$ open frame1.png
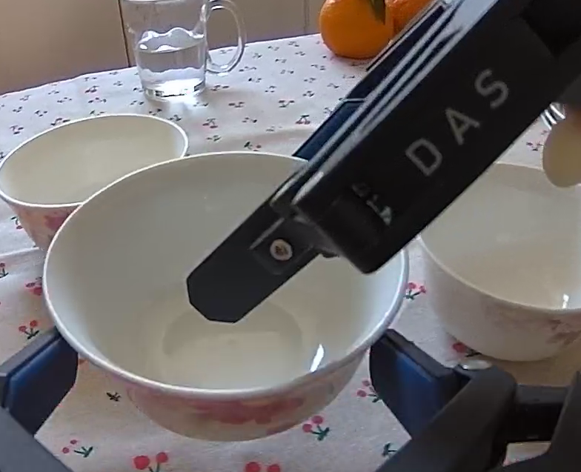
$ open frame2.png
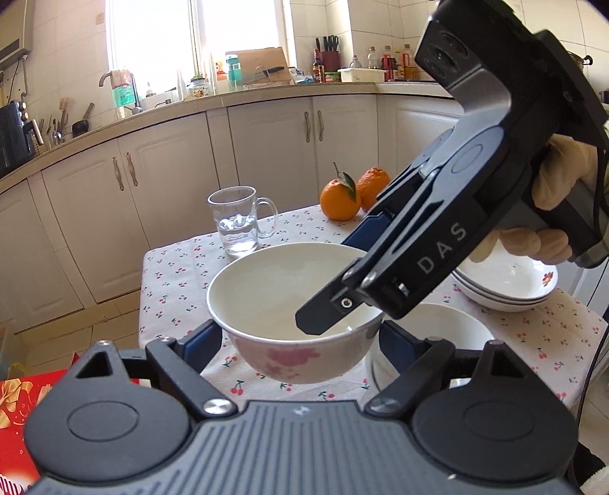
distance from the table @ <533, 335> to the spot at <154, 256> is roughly 615 mm
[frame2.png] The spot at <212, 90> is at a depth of 1273 mm.
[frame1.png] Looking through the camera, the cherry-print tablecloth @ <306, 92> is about 487 mm away.
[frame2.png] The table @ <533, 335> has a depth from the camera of 249 mm.
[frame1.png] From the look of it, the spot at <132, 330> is 167 mm from the camera.
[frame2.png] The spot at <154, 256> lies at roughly 488 mm from the camera.
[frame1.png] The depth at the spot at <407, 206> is 88 mm.
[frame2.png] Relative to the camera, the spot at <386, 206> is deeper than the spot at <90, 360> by 116 mm.
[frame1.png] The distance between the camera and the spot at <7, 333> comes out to 252 mm.
